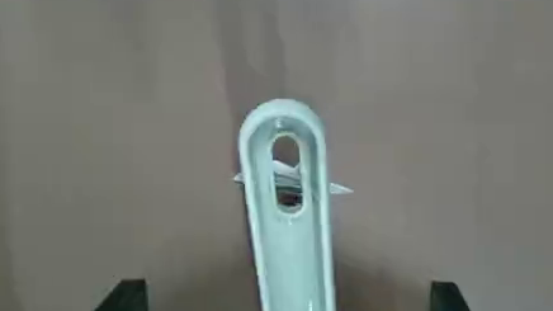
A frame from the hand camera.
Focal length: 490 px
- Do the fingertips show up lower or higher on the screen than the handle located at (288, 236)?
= lower
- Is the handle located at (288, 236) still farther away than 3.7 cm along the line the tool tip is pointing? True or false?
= true
